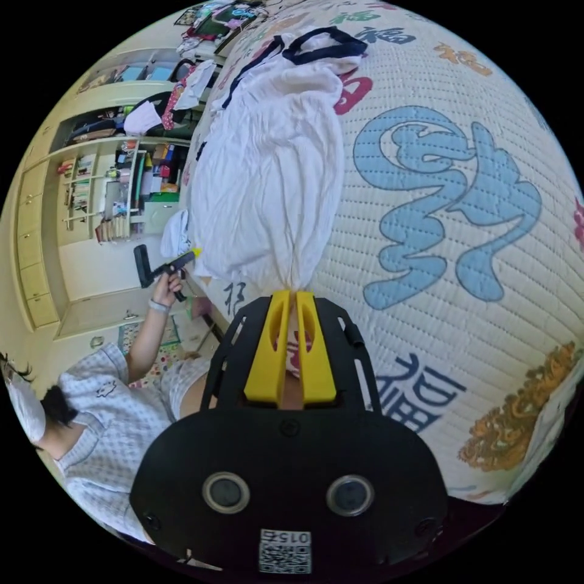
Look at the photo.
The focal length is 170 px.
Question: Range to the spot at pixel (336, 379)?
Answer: 6.4 centimeters

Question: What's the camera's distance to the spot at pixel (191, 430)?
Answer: 4.0 centimeters

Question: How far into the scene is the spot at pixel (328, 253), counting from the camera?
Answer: 16.3 centimeters

